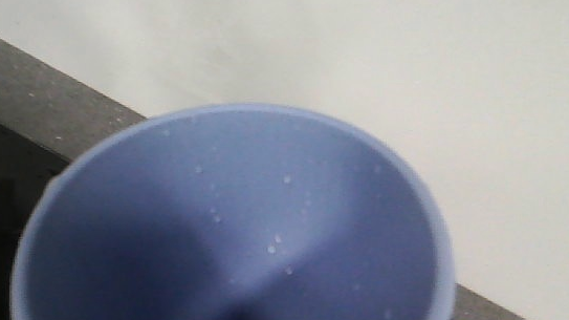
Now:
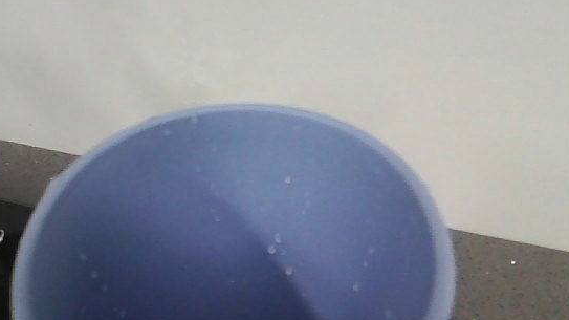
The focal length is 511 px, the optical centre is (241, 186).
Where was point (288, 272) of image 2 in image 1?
moved
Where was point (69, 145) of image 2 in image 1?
[57, 59]
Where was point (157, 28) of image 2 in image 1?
out of view
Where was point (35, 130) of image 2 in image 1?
[21, 31]
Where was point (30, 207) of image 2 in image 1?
[6, 125]
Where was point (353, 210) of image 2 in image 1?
moved
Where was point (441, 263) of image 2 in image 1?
on the gripper
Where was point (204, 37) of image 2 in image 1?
[240, 0]
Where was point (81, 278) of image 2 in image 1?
on the gripper
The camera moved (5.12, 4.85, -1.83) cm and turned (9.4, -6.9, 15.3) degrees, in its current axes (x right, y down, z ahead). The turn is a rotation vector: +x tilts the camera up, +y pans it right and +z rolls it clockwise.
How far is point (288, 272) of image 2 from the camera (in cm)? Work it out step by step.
In image 1: it moved, so can't triangulate
Depth ≈ 13.2 cm
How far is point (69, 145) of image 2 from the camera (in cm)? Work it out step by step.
In image 1: (57, 59)
Lens distortion: small
Corrected for the turn = (57, 59) rotated by (-9.4, 6.9, -15.3) degrees = (112, 189)
Disparity in y = 189 - 145 = 44 px
Pixels from centre = 189 - 186 = 3 px
Depth = (focal length × move down - pixels from centre × move ahead) / disparity = (511 × 4.85 - 3 × (-1.83)) / 44 = (2478.35 - (-5.49)) / 44 = 2483.84 / 44 = 56.5 cm
